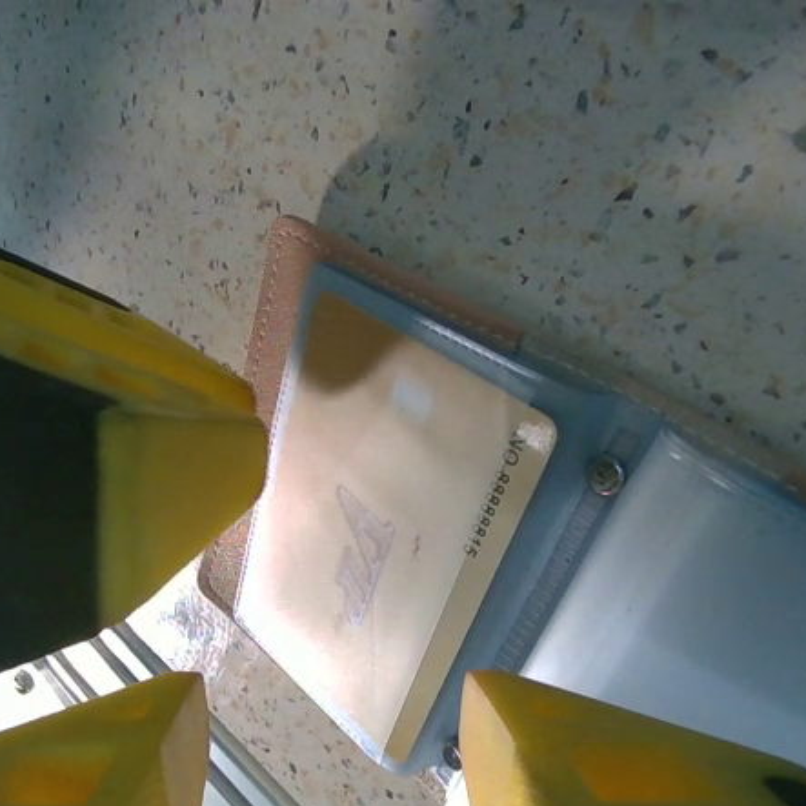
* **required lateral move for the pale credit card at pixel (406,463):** Right
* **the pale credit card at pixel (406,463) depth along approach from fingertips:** 47 mm
